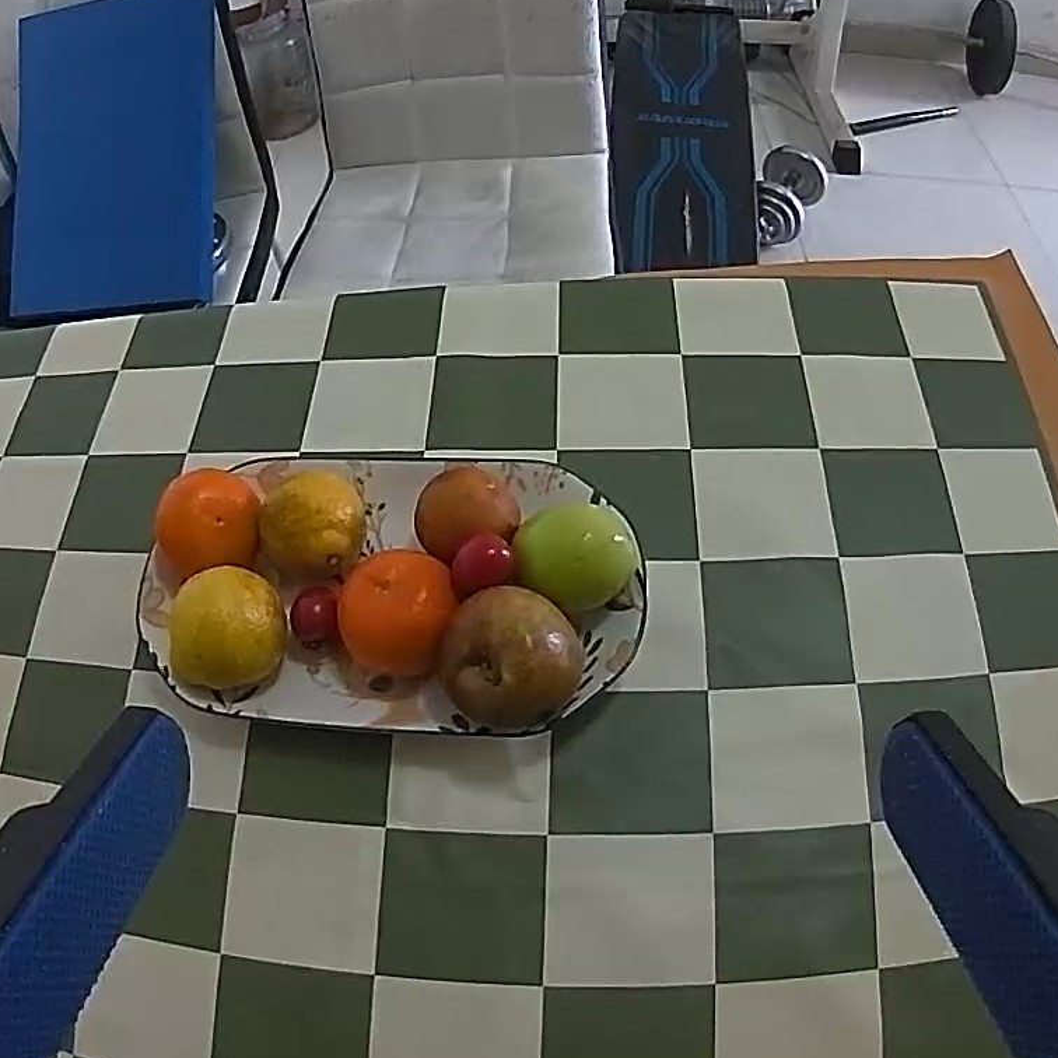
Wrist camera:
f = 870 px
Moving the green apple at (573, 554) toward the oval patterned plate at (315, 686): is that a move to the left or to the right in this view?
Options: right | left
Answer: left
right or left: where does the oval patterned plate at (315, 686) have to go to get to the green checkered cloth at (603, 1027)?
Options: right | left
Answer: right
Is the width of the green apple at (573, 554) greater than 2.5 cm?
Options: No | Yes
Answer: Yes
